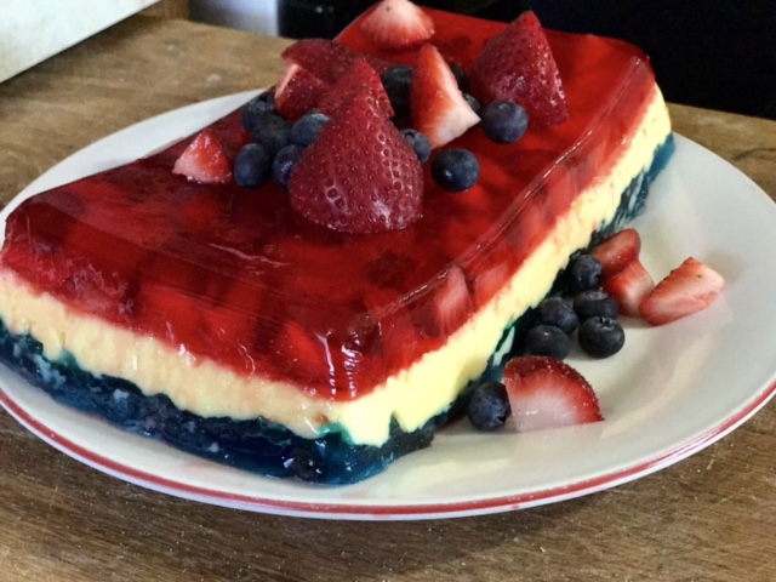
Judging by the image, how wide do you think the strawberry at pixel (358, 173) is in metres? Leave out the unit.

0.033

Looking at this picture, how long is the blueberry at pixel (398, 89) in metres? Leave out the unit.

0.016

Let me know the depth of the strawberry at pixel (358, 173). Give it in metres. Leave out the unit.

0.367

Tell me the distance from the viewpoint to the blueberry at pixel (398, 89). Give it in metres. Leave out the unit.

0.424

